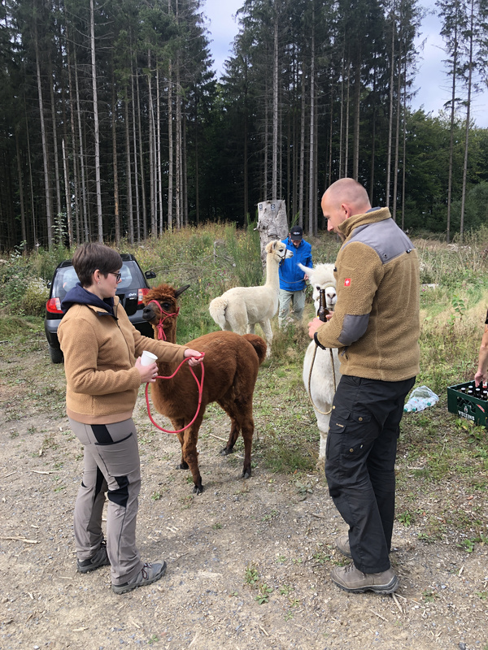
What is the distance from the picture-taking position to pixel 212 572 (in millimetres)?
2723

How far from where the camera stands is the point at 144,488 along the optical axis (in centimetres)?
378

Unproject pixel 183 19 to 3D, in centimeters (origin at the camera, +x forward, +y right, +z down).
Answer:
(2820, -398, -2007)

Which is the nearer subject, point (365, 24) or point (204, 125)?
point (365, 24)

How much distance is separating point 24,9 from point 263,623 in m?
30.0

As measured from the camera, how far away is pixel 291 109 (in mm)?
30000

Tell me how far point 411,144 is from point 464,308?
115 ft

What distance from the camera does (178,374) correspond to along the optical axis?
133 inches

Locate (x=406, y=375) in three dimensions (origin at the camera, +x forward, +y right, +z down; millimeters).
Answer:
(2230, 843, 264)

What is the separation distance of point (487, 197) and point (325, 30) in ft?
55.2

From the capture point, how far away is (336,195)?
227 centimetres

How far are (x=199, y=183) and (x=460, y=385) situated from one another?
3453 cm

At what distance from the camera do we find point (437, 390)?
5.15 m

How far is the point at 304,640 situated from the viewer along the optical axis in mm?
2160

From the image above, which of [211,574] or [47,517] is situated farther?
[47,517]

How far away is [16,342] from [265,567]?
8.03 m

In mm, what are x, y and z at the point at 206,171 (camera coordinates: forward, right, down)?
(36031, -3176, -12874)

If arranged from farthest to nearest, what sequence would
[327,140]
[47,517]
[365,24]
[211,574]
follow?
[327,140]
[365,24]
[47,517]
[211,574]

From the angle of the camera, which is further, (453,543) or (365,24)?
(365,24)

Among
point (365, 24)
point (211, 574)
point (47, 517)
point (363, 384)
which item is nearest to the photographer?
point (363, 384)

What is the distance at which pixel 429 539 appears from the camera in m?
2.88

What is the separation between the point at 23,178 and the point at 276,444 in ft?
105

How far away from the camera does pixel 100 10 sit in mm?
24578
